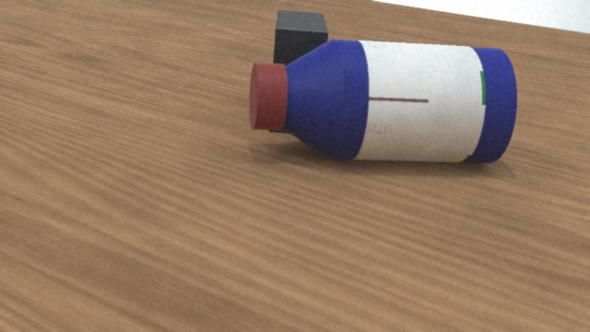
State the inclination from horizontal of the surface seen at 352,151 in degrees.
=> 45
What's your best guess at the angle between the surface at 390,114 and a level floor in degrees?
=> 89
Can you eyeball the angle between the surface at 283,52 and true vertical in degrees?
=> 0
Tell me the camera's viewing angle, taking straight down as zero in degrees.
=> 72
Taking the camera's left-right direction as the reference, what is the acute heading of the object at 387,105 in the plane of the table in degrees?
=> 10
